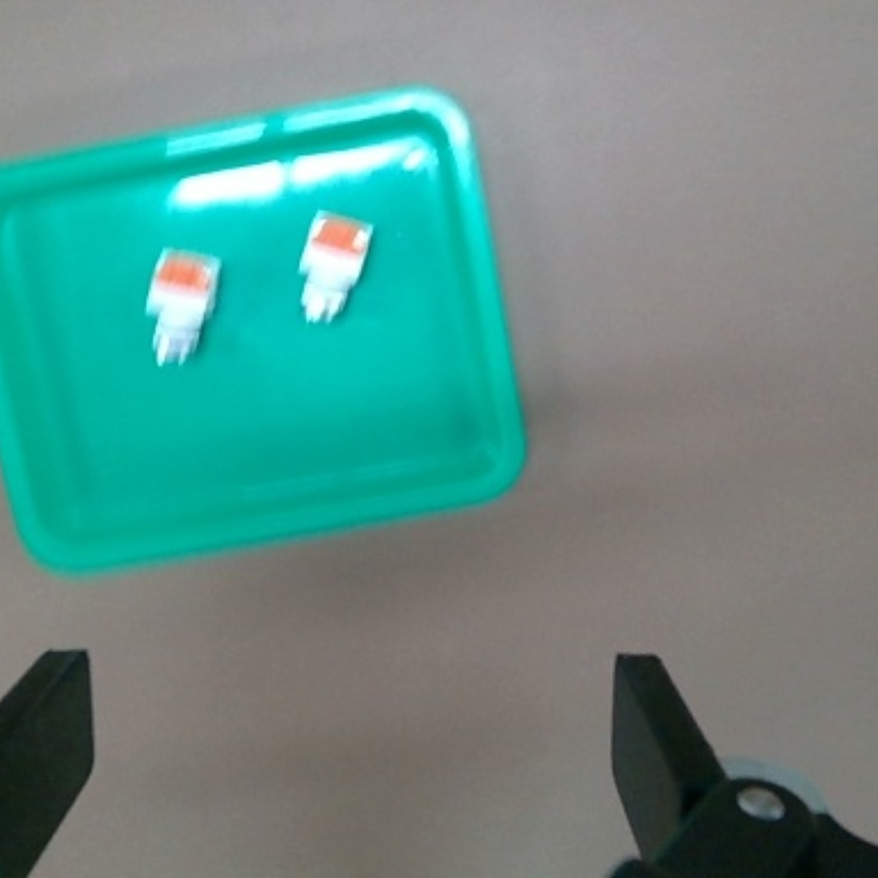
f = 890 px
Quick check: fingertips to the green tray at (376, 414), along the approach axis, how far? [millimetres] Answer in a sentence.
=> To be level with the green tray, the gripper must still advance 420 mm.
